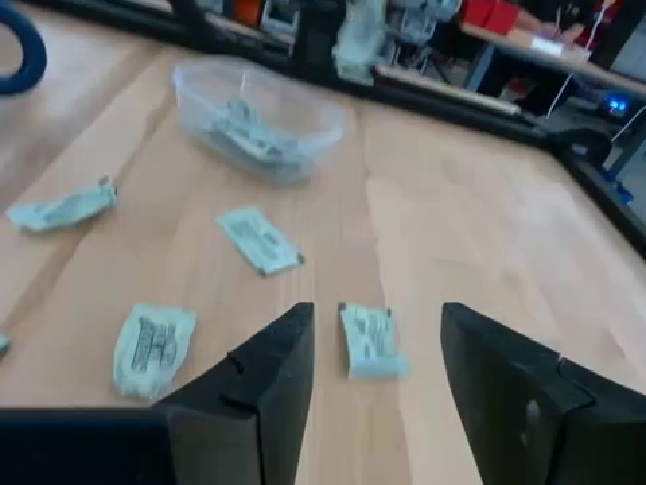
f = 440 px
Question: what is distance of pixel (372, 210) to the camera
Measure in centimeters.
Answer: 36.8 cm

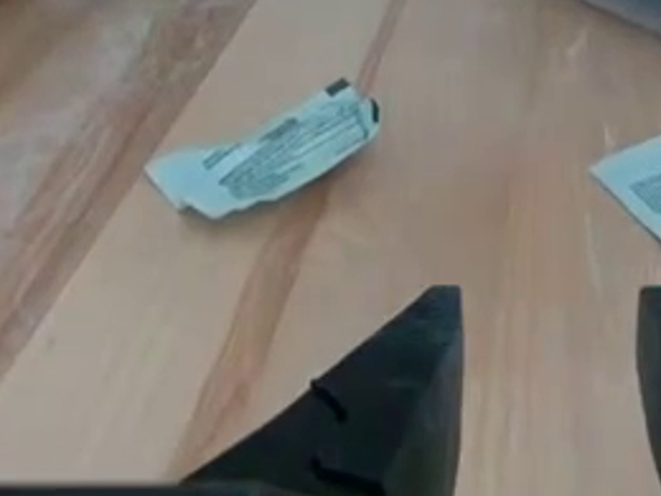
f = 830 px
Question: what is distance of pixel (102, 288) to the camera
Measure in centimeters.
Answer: 19.2 cm

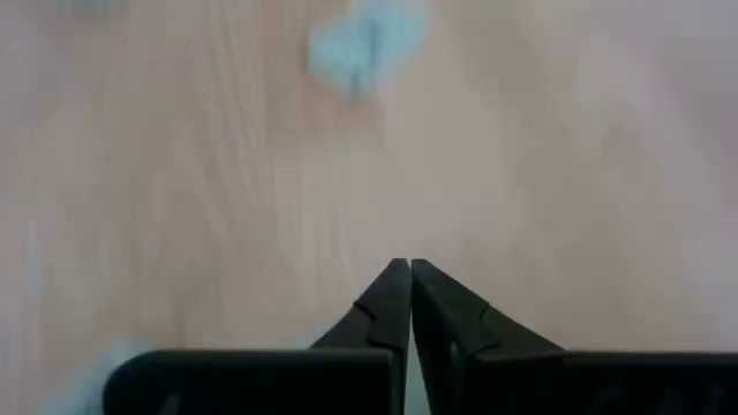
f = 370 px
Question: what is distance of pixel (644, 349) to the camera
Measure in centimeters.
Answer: 12.5 cm

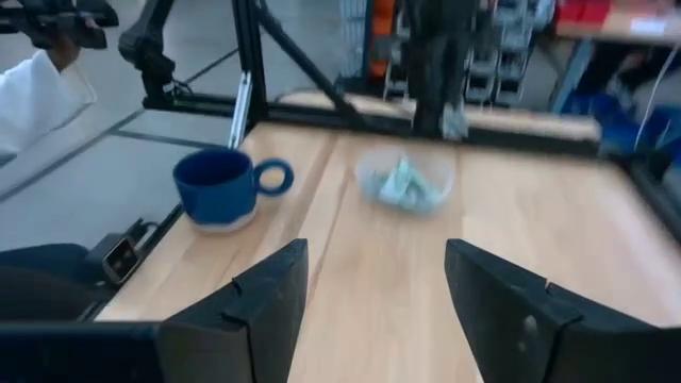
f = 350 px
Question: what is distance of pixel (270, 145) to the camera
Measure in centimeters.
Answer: 67.5 cm

